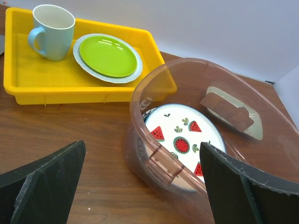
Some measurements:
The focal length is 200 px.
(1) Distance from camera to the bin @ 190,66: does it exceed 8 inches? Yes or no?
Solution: Yes.
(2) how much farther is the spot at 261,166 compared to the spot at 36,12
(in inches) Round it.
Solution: 4 inches.
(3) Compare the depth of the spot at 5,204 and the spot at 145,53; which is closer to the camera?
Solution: The spot at 5,204.
